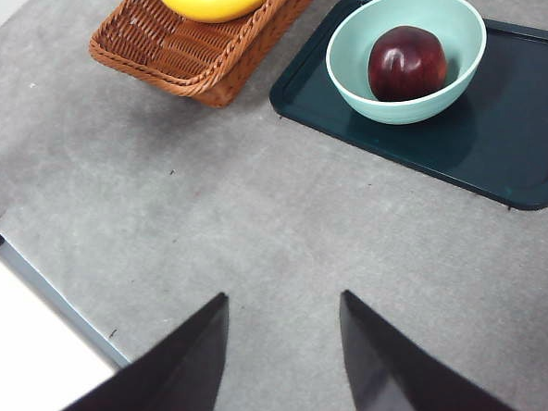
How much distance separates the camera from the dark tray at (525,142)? Depth: 0.316 metres.
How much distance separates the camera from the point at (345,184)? Depth: 0.353 metres.
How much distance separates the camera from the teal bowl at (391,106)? Depth: 0.303 metres.
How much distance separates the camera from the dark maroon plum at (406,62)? Depth: 0.318 metres.
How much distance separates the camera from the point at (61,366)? Depth: 0.360 metres.
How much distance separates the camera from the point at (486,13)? Depth: 0.388 metres.
